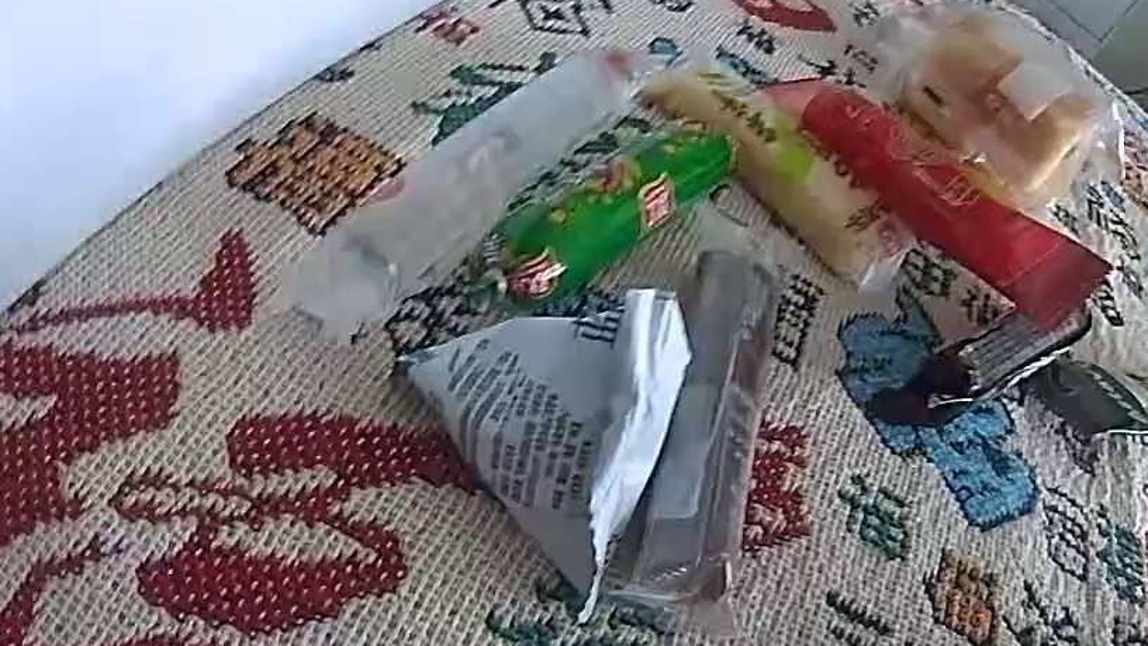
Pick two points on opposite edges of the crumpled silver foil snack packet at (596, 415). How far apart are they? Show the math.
Actual size ≈ 4.5 cm
Edge pixels: (487, 492), (689, 351)
Apparent size = sqrt((689 - 487)^2 + (492 - 351)^2) = 246 px
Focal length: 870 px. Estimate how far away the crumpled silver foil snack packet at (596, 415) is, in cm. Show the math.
Depth = focal length * actual size / apparent size = 870 * 4.5 / 246 = 15.9 cm
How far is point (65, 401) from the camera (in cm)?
12.8
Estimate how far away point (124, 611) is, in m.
0.117
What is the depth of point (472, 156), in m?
0.186
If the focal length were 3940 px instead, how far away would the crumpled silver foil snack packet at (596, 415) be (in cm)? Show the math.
Depth = focal length * actual size / apparent size = 3940 * 4.5 / 246 = 72.1 cm
